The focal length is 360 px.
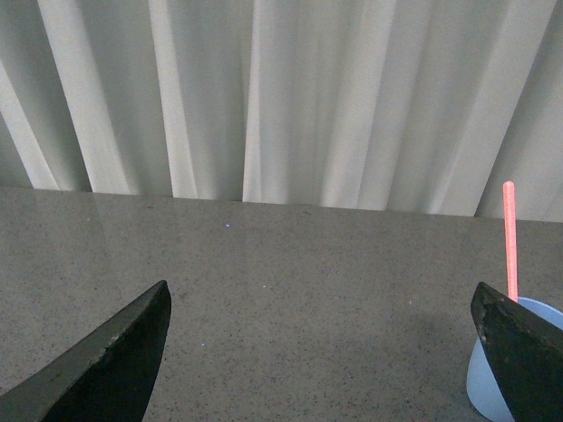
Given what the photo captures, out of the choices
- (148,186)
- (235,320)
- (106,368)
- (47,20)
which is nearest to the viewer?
(106,368)

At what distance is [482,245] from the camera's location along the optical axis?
58.1 centimetres

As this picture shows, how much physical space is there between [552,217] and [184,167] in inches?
26.58

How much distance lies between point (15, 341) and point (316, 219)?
0.448 m

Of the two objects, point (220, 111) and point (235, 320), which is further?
point (220, 111)

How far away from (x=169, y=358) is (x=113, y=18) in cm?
48.3

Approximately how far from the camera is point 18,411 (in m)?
0.057

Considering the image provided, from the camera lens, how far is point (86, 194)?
687mm

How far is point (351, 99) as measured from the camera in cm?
55.5

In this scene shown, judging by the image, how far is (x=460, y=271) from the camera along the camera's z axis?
0.524 meters

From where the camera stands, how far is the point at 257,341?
15.94 inches

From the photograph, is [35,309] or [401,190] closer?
[35,309]

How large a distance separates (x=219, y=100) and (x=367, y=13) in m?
0.259

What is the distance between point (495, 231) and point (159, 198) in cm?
60.7

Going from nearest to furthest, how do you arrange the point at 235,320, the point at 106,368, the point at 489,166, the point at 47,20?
the point at 106,368 → the point at 235,320 → the point at 47,20 → the point at 489,166

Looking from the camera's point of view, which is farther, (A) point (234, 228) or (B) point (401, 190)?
(B) point (401, 190)

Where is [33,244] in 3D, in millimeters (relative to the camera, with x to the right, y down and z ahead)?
(-379, 52, 548)

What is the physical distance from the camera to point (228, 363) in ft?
1.244

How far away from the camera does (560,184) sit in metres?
0.611

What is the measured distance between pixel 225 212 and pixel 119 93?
259 millimetres

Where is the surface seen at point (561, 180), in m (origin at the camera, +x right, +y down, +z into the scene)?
(0.474, -0.051, 0.604)

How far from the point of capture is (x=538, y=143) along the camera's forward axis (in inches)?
22.75

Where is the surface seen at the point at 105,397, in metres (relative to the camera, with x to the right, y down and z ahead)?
(-0.034, 0.036, 0.069)
